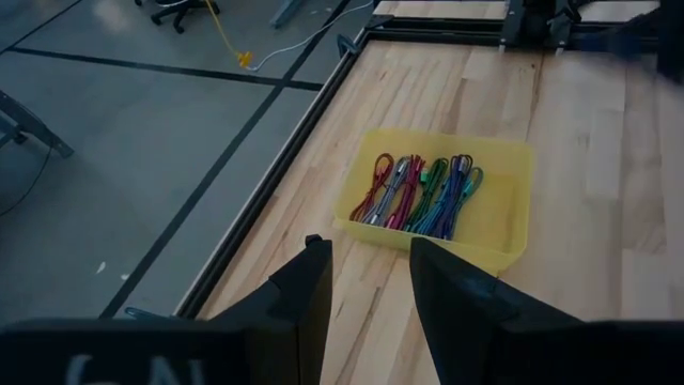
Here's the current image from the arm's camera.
Input: Before grasping the yellow plastic tray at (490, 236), does the gripper need to go left?
A. No
B. Yes
Output: A
Input: how much further does the gripper need to advance to be level with the yellow plastic tray
A. 35.6 centimetres
B. 22.9 centimetres
Output: A
